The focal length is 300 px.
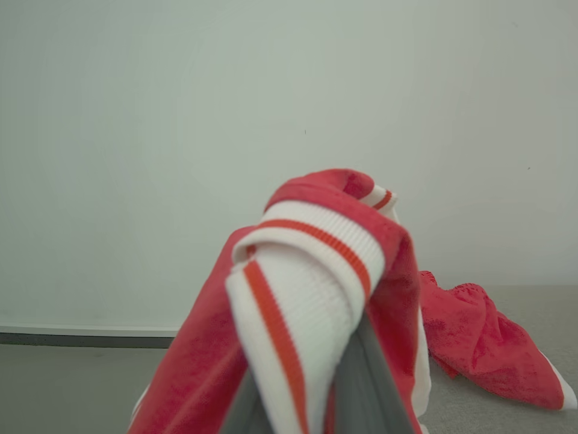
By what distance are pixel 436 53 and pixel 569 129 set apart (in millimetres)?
382

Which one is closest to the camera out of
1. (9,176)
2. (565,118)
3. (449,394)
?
(449,394)

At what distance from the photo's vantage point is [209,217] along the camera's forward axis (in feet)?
2.397

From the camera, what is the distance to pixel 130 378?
0.764 meters

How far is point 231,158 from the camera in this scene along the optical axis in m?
0.690

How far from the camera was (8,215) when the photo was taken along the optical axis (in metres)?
0.746

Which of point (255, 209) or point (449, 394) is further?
point (255, 209)

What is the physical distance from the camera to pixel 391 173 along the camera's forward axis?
2.239ft

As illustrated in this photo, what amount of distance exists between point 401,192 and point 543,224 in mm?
406

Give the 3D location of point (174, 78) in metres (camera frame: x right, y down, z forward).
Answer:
(-0.232, -0.281, 0.649)

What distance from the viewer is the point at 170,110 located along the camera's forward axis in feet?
2.190

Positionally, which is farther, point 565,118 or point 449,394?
point 565,118

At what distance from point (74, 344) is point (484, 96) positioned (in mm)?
1218

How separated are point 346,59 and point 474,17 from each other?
0.910 ft

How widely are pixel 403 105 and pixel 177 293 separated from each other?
715mm

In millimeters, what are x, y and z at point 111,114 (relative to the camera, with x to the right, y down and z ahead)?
(-370, -213, 674)

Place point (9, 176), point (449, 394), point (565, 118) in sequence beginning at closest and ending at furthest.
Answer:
point (449, 394) < point (565, 118) < point (9, 176)

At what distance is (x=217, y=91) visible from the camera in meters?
0.654

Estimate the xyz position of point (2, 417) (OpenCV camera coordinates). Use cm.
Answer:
(-64.6, 44.7, 65.4)

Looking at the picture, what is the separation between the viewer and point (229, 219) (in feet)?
2.397

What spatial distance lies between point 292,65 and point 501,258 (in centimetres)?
71.5

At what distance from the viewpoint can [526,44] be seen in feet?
1.936
